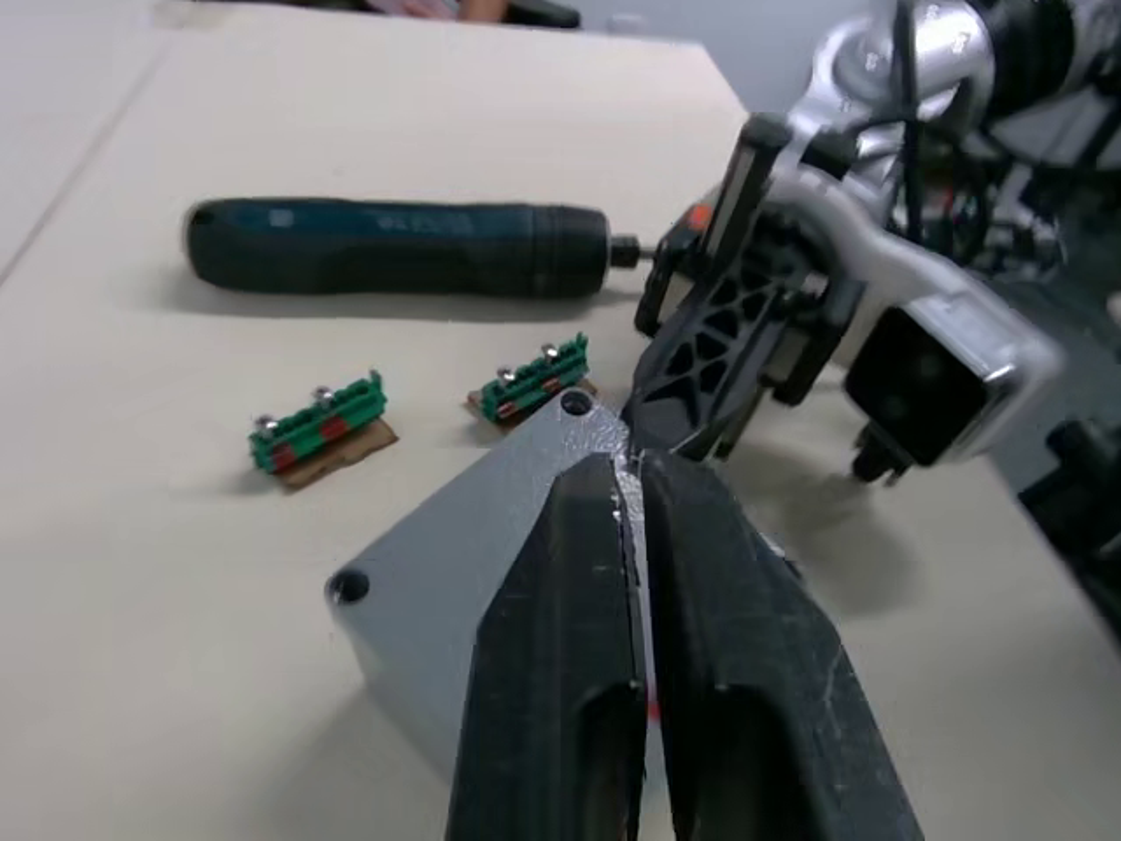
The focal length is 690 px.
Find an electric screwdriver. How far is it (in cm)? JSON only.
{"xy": [286, 246], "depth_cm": 26.7}
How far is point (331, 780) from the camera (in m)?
0.164
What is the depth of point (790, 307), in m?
0.197
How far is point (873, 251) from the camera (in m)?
0.215
